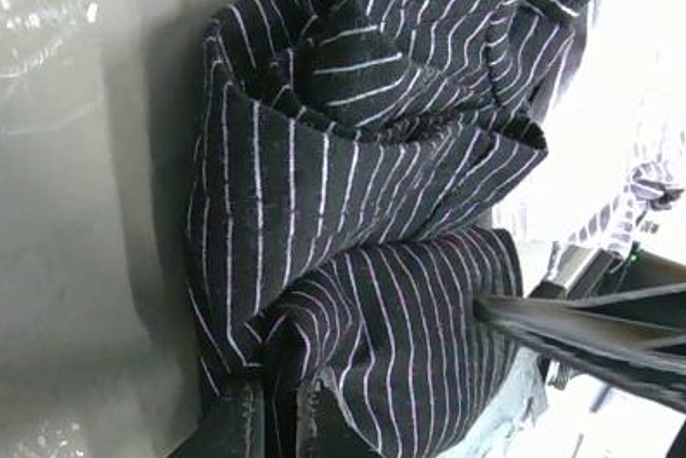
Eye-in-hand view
* **the cloth seen at <371, 77> from gripper fingertips (millimetres):** 67
